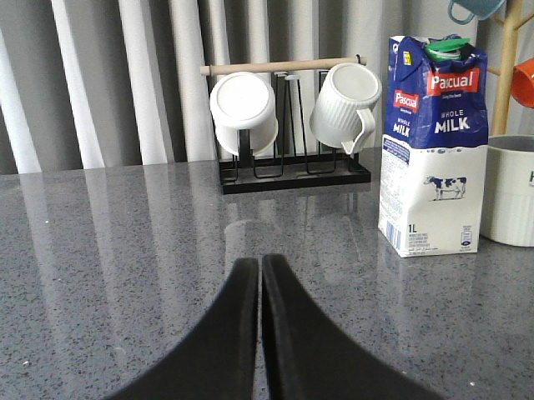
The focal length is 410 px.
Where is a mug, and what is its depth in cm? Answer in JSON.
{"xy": [342, 121], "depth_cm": 54.8}
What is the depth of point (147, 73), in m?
0.701
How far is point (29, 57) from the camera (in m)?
0.683
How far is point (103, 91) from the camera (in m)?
0.712
